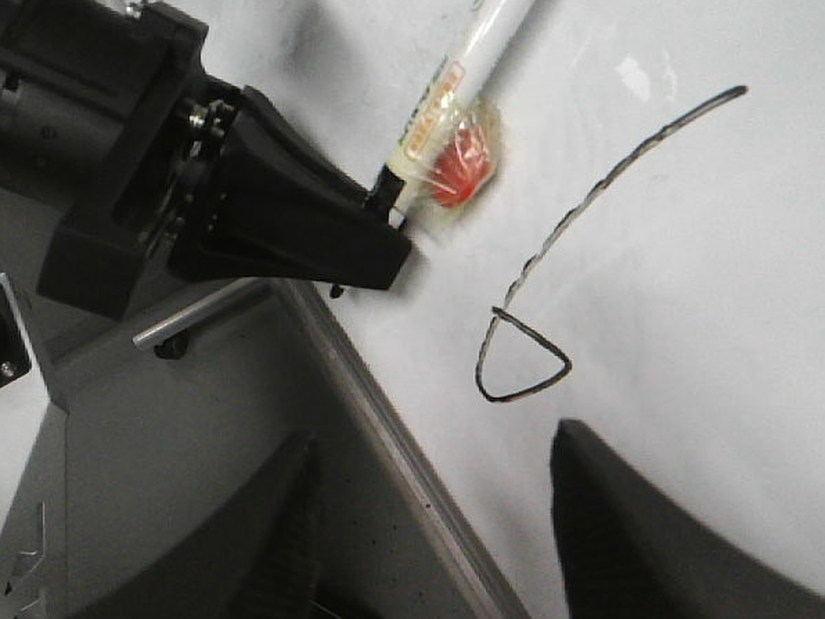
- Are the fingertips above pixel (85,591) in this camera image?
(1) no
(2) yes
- (2)
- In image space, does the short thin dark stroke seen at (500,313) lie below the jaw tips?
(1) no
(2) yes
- (1)
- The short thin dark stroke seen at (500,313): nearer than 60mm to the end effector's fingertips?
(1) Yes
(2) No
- (2)
